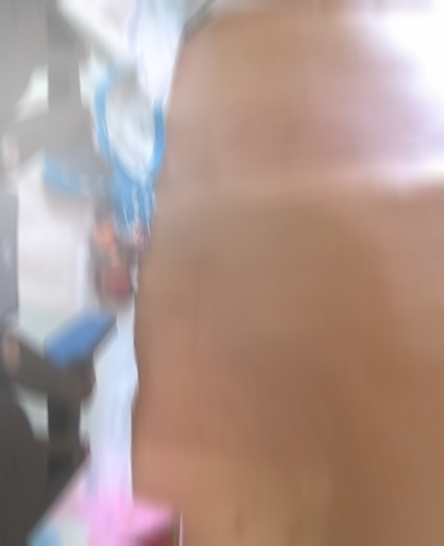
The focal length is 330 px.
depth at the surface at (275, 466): 9.0 inches
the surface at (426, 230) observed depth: 8.4 inches
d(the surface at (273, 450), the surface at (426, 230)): 8.1 inches
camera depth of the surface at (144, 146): 12.9 inches
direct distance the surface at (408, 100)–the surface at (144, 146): 10.9 inches
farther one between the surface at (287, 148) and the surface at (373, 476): The surface at (287, 148)
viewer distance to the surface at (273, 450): 9.1 inches
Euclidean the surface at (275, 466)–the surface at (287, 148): 10.6 inches
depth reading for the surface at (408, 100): 9.4 inches
